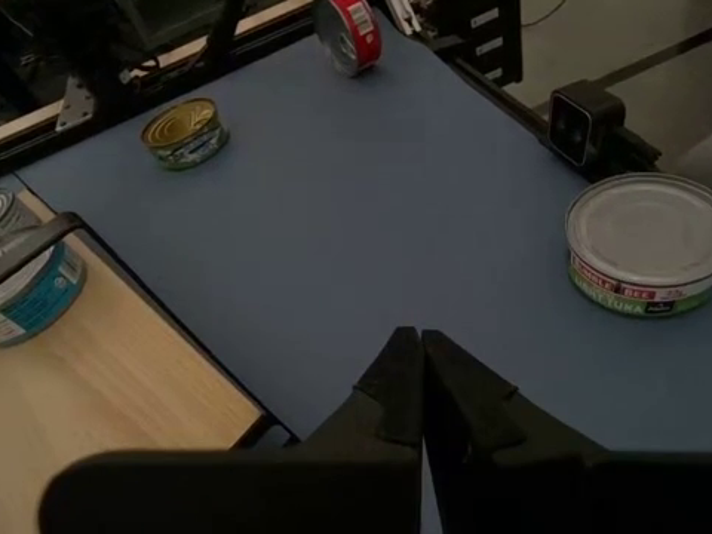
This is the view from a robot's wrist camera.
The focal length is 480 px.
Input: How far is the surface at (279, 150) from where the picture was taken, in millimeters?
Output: It's roughly 493 millimeters from the lens.
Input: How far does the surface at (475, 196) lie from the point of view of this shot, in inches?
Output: Roughly 14.6 inches.
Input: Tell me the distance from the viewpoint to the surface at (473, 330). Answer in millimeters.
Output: Around 296 millimeters.
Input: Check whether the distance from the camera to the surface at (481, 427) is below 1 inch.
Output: No
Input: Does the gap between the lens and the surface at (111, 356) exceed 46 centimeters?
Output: No
